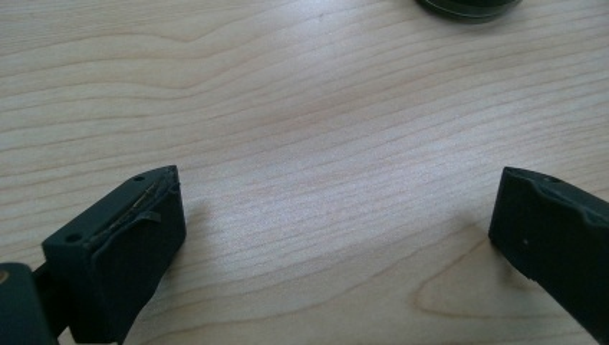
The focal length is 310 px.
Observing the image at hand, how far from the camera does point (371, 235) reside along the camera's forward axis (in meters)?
0.095

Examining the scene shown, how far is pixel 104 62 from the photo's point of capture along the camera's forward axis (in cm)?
12.4

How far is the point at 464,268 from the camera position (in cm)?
9.1

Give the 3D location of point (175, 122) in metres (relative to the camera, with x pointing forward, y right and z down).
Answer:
(0.112, -0.046, -0.018)

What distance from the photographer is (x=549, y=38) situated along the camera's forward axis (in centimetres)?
12.8

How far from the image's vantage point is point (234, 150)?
107 mm

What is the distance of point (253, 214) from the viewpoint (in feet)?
0.321

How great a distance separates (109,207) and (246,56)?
8.2 cm

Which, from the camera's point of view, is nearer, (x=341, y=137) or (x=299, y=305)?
(x=299, y=305)

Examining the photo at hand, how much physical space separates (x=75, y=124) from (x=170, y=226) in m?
0.067

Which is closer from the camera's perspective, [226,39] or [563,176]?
[563,176]

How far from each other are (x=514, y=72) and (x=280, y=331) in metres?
0.126

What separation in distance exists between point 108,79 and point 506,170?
0.454ft

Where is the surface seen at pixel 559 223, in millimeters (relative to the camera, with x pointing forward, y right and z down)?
(61, 50, 10)

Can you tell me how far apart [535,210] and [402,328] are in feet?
0.147

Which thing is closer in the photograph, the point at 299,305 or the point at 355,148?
the point at 299,305

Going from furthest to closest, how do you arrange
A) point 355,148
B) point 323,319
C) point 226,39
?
point 226,39 > point 355,148 > point 323,319

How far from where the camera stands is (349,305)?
87mm

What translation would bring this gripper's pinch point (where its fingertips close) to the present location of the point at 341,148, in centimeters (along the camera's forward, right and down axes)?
(-0.4, 0.3, -1.0)

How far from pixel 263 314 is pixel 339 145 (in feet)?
0.190

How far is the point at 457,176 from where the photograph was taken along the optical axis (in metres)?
0.103

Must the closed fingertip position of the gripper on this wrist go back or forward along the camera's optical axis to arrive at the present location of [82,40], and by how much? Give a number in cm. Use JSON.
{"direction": "forward", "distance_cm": 1.8}

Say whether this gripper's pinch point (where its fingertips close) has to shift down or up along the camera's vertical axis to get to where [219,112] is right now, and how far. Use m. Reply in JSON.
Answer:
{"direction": "up", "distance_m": 0.024}

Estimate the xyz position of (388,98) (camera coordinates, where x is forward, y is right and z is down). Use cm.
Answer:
(11.6, 3.1, -2.8)

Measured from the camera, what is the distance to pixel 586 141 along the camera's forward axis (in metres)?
0.108

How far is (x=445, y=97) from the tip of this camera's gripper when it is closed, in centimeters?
5.3

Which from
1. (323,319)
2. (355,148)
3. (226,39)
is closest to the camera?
(323,319)
